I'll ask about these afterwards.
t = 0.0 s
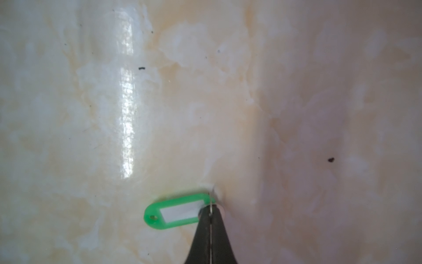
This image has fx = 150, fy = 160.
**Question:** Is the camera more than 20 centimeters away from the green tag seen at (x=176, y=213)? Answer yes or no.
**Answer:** no

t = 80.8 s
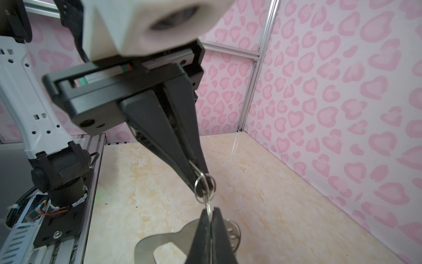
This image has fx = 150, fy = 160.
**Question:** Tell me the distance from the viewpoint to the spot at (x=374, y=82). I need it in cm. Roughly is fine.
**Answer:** about 44 centimeters

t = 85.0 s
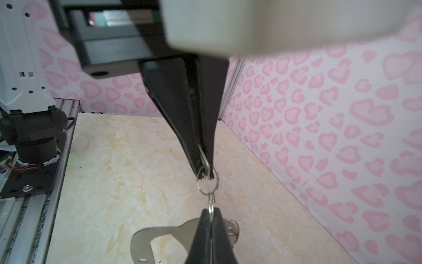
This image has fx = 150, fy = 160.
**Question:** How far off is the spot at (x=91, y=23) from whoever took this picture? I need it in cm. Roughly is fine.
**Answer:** about 6 centimeters

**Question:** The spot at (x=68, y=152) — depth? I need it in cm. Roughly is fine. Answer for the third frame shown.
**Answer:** about 41 centimeters

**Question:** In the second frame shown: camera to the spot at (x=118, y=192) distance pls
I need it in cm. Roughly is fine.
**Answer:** about 42 centimeters

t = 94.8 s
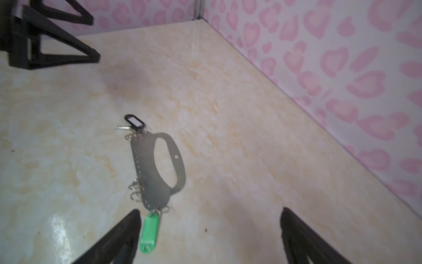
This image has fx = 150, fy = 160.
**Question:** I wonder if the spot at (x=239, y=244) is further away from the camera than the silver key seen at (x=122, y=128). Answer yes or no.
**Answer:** no

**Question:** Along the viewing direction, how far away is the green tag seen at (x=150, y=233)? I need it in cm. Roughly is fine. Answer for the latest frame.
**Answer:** about 22 centimeters

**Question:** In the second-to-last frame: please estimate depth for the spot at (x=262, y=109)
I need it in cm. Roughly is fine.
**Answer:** about 76 centimeters

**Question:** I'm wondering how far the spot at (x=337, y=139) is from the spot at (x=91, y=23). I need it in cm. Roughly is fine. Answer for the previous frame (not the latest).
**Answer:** about 68 centimeters

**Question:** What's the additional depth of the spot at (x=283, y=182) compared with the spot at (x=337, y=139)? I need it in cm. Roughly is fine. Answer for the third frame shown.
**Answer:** about 15 centimeters

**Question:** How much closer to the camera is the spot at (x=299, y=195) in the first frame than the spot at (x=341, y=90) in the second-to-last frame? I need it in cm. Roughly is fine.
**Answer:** 41 centimeters

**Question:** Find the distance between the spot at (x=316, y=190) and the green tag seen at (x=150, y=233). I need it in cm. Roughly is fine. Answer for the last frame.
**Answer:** about 33 centimeters

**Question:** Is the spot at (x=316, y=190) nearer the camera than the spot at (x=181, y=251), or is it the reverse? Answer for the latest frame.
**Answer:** the spot at (x=181, y=251)

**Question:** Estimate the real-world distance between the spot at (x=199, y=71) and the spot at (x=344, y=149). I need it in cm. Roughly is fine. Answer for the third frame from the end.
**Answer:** about 61 centimeters

